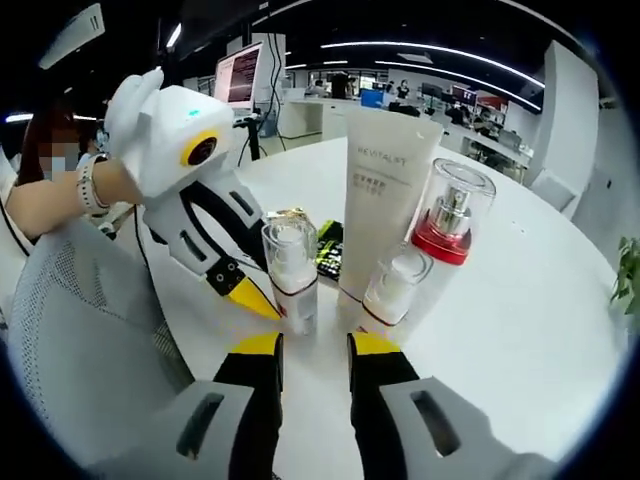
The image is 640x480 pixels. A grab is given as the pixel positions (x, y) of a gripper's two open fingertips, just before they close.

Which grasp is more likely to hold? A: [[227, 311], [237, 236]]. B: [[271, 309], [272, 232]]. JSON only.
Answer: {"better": "B", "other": "misses"}

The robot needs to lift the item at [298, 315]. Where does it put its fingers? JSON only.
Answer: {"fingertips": [[255, 268], [324, 277]]}

